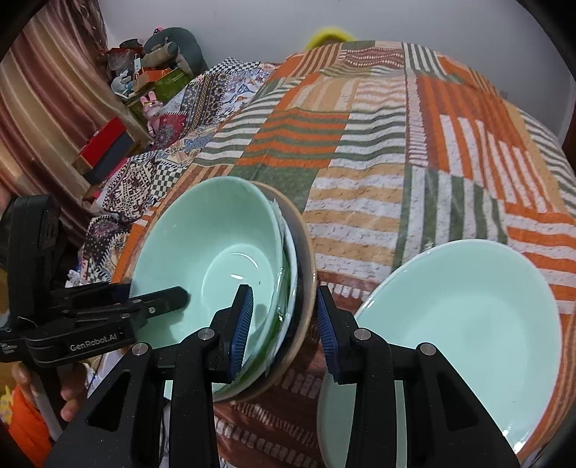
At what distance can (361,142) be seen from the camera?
0.687 ft

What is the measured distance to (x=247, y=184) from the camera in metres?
0.130

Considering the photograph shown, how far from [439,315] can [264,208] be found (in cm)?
13.0

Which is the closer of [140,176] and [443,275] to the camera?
[443,275]

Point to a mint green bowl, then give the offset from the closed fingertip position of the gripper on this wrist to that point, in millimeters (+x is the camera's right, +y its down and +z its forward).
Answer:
(212, 252), offset (-57, -26, 46)

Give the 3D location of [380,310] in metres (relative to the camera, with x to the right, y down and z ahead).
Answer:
(0.057, 0.041, 0.116)

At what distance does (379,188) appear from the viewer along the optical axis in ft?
0.538

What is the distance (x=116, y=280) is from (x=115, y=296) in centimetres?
12.6

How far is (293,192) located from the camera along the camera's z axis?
0.664 ft

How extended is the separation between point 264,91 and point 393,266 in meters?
0.561

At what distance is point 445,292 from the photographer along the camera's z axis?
113 mm

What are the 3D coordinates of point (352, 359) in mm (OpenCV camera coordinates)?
(25, 43, 68)

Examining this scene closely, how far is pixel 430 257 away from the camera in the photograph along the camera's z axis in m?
0.116

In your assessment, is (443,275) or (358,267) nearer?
(443,275)

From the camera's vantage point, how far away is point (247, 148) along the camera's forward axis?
0.870 feet

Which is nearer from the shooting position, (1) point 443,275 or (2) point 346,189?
(1) point 443,275

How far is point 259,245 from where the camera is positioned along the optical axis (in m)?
0.152

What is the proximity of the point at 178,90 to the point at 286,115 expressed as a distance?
4.559 ft
